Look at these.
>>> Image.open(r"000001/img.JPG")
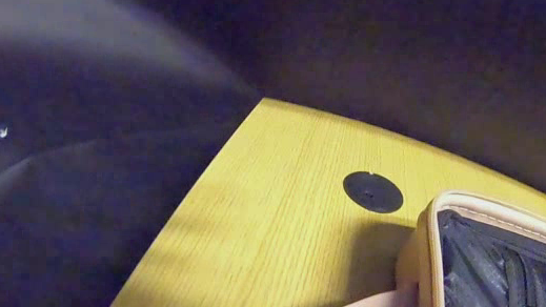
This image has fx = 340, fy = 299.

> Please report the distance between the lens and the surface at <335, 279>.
20.4 cm
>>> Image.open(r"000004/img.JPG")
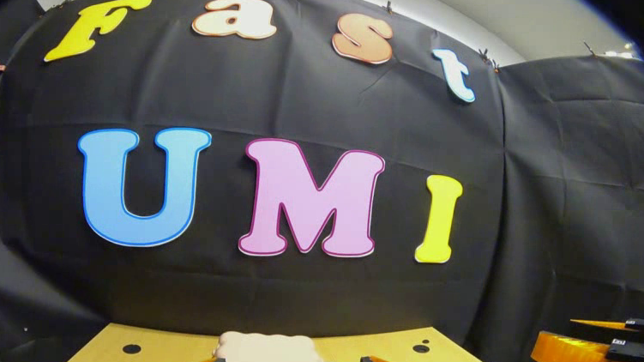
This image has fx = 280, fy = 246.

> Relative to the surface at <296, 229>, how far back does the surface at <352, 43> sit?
14.0 cm
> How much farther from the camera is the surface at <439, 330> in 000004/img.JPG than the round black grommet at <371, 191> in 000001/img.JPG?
54.6 cm
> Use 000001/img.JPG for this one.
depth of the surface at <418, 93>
31.1 cm
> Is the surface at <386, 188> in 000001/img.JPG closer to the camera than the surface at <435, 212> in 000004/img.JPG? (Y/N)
Y
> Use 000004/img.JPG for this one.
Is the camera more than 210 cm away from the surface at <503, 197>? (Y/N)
N
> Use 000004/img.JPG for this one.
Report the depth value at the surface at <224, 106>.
64.6 cm
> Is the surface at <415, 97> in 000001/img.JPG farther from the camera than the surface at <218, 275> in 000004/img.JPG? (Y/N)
N
